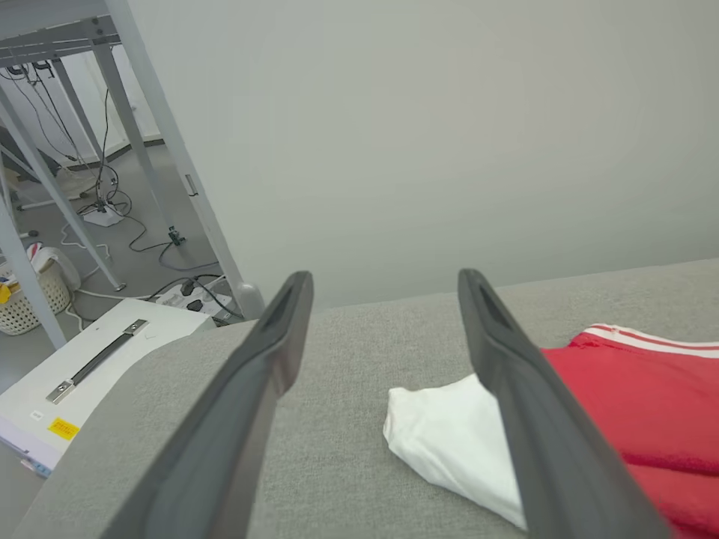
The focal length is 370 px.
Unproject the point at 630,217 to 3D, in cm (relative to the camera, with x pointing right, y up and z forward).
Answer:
(38.9, 7.5, 50.2)

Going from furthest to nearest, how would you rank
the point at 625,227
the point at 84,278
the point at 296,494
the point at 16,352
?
the point at 84,278 > the point at 16,352 > the point at 625,227 > the point at 296,494

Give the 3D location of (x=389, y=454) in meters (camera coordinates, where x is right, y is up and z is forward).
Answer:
(0.019, -0.118, 0.235)

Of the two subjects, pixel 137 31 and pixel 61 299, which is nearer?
pixel 137 31

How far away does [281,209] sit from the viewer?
0.536m

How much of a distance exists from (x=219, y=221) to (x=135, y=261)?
2.808 feet

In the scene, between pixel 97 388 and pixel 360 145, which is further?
pixel 97 388

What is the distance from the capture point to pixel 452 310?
343 mm

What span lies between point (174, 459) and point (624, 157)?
57.2 cm

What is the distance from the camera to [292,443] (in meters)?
0.254

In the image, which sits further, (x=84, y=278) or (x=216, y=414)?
(x=84, y=278)

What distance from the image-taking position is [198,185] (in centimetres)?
52.2

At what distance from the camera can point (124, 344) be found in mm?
651

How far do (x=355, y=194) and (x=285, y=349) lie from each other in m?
0.445

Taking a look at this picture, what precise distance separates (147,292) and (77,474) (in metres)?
0.889

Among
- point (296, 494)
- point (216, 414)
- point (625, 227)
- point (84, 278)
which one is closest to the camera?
point (216, 414)

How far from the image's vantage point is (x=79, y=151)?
1936 mm

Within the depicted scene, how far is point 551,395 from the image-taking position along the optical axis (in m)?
0.068

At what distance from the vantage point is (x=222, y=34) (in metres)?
0.404

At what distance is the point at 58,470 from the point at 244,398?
33.2cm

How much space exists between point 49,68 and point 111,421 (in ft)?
6.839

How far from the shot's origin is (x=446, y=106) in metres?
0.434

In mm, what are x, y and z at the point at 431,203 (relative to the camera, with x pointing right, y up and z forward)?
(103, 95, 512)
